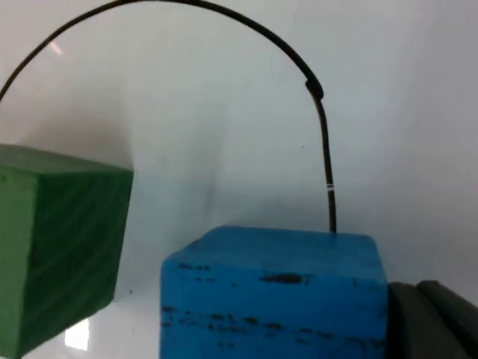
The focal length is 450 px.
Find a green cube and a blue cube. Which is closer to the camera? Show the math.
Green cube: at (63, 203), depth ≈ 13.0 cm
Blue cube: at (249, 293), depth ≈ 10.4 cm
Depths: 10.4 < 13.0
Closer: blue cube
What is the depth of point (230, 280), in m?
0.105
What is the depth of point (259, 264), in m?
0.107
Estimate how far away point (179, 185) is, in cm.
16.1
